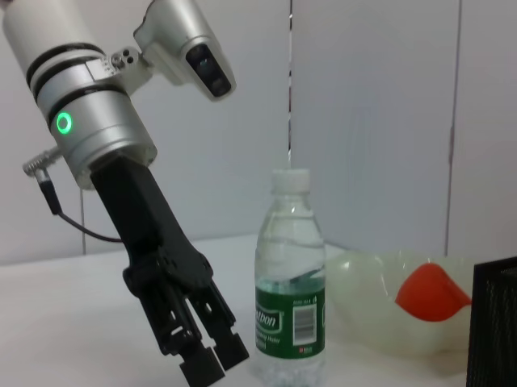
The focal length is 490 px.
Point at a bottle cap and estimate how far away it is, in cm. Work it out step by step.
Location: (289, 181)
Edges: (272, 181), (309, 181)
Apparent span = 309 - 272 = 37 px
Real span ≈ 3.0 cm
Depth = focal length × real span / apparent span = 490 × 3.0 / 37 = 39.7 cm
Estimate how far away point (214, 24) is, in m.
0.900
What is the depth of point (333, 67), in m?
0.865
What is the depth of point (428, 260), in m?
0.606
